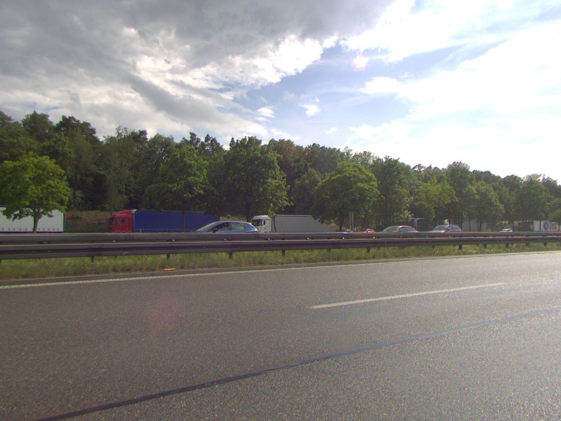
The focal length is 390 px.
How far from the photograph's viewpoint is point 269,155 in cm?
4255

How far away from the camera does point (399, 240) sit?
1588 centimetres

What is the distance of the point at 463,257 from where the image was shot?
14456 millimetres

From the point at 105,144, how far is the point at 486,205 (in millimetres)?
66340

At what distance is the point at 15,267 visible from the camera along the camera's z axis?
8161 mm

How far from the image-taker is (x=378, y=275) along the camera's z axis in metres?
9.66

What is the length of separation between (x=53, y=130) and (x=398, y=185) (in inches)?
2528

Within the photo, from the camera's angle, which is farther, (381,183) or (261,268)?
(381,183)

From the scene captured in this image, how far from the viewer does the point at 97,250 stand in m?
9.36

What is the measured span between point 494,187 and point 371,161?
112ft

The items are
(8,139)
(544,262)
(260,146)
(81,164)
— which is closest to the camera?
(544,262)

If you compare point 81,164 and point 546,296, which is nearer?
point 546,296

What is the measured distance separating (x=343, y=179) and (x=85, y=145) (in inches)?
1754

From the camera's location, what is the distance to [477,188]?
72454 millimetres

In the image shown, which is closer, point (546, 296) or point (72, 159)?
point (546, 296)

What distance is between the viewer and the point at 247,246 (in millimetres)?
11856

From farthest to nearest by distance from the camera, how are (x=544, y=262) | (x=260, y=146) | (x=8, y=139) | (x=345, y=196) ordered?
(x=8, y=139) → (x=345, y=196) → (x=260, y=146) → (x=544, y=262)

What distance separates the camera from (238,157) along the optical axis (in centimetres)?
4195

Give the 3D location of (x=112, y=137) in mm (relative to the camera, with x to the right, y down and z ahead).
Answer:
(-28341, -11873, 64078)

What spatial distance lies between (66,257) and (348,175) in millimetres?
45725

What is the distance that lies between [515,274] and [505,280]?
1.36 meters

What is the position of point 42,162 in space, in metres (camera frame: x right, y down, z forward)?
(-21.25, -4.14, 33.36)

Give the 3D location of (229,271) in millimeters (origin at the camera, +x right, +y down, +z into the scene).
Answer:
(-1251, 1428, 9457)
